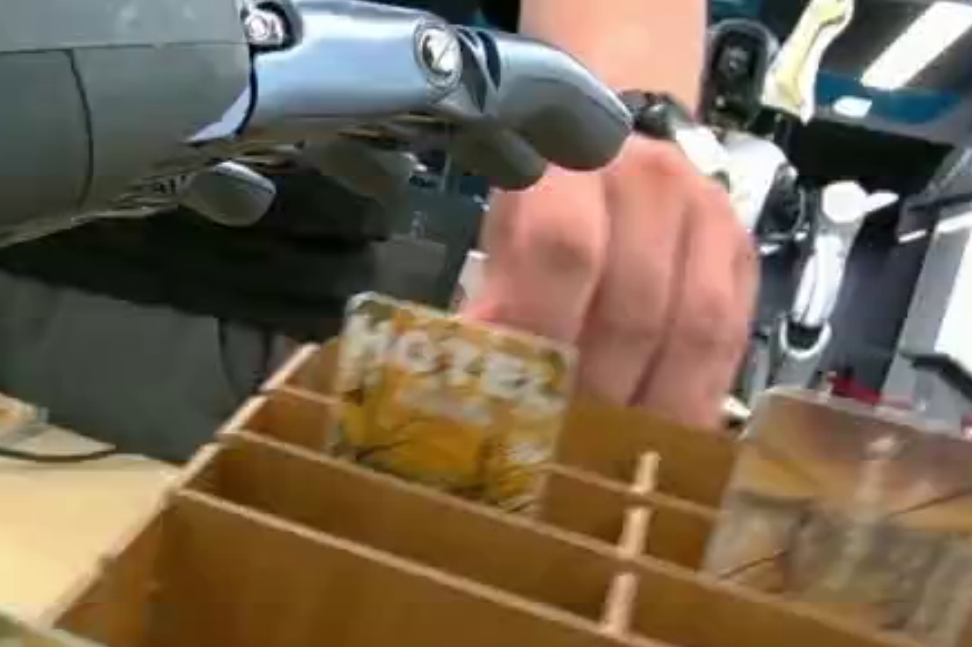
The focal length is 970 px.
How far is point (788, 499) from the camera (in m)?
0.20
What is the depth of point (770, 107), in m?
1.34
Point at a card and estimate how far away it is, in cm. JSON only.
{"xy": [448, 383], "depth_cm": 21.5}
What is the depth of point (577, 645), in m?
0.18
